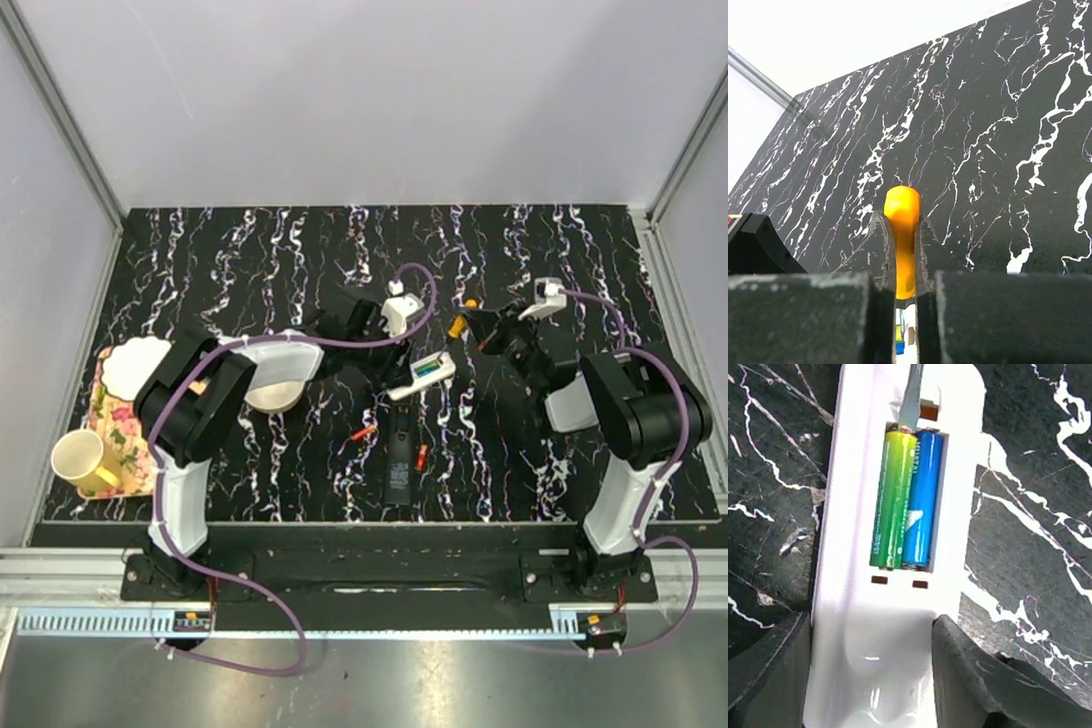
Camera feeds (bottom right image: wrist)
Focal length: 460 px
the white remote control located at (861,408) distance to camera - 0.142 m.
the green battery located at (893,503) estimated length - 0.043 m.
